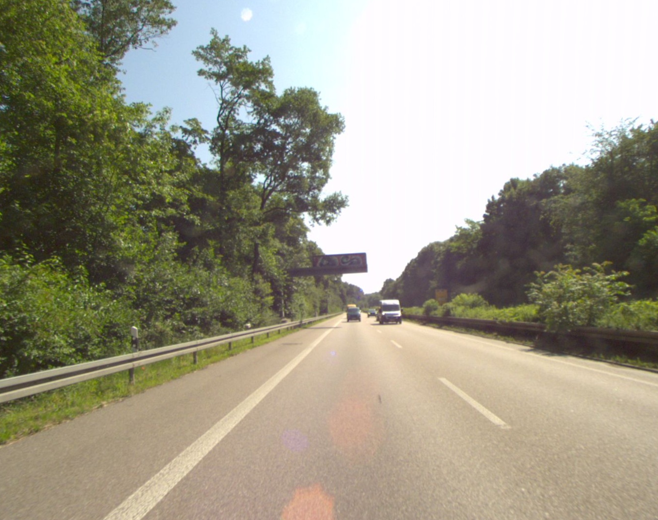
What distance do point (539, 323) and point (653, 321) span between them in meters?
6.92

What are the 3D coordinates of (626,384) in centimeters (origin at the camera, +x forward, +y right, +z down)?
(869, 615, 256)

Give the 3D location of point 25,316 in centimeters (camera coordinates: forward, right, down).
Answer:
(878, -574, 112)

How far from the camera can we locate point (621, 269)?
3943 cm

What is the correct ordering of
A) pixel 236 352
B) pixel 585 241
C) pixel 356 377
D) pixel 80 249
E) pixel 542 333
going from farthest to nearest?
1. pixel 585 241
2. pixel 236 352
3. pixel 542 333
4. pixel 80 249
5. pixel 356 377

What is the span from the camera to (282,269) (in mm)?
45335

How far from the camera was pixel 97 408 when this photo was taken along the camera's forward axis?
25.9ft

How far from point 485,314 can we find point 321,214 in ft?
64.7

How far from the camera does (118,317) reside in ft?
41.0

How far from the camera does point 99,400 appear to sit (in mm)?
8791

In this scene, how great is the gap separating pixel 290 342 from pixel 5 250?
42.5 feet

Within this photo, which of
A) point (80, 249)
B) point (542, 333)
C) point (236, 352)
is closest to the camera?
point (80, 249)

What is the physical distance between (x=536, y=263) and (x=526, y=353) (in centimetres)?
4919

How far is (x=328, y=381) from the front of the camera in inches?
396

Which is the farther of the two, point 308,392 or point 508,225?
point 508,225

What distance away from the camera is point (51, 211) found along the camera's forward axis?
1452 cm

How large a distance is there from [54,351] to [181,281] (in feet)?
28.3

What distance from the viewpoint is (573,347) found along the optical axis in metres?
14.3

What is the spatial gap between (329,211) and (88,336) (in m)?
30.2

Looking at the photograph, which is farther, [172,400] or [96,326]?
[96,326]

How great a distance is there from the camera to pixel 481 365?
12472 mm

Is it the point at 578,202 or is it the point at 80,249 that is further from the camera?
the point at 578,202

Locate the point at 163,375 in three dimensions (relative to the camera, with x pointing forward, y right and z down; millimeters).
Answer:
(12444, -4577, 3256)
